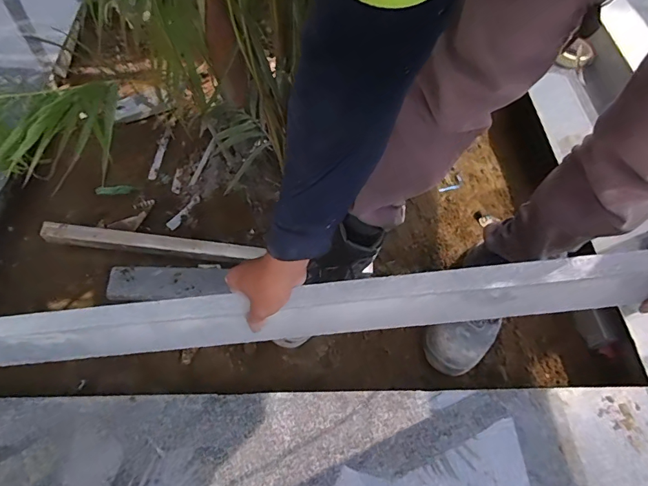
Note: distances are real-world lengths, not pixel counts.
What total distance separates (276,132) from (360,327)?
41.0cm

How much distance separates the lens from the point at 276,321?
21.70 inches

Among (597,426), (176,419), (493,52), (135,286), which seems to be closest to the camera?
(493,52)

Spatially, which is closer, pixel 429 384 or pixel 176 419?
pixel 176 419

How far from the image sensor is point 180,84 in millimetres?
1011

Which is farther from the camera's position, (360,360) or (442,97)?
(360,360)

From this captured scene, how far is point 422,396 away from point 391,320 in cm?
15.7

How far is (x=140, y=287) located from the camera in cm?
75.3

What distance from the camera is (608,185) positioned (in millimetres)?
481

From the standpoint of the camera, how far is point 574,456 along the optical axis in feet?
2.079

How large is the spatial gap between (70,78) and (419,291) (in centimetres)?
102.4

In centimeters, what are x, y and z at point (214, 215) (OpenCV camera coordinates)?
(-22.0, -5.5, 84.0)

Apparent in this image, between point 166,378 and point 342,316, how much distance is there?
0.344 meters

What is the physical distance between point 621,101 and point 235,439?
0.627 meters

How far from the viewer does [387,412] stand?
62.4cm

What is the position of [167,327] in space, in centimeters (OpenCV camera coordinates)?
(-20.8, 11.3, 55.1)

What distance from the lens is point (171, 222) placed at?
852 mm

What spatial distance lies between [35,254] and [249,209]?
1.335ft

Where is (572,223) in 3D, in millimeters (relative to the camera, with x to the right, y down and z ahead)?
(337, -27, 585)

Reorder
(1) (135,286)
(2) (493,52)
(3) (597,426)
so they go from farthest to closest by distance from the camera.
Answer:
(1) (135,286)
(3) (597,426)
(2) (493,52)

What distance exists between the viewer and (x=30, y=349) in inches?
22.90

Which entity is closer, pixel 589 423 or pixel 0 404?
pixel 0 404

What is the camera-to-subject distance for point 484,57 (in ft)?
1.359
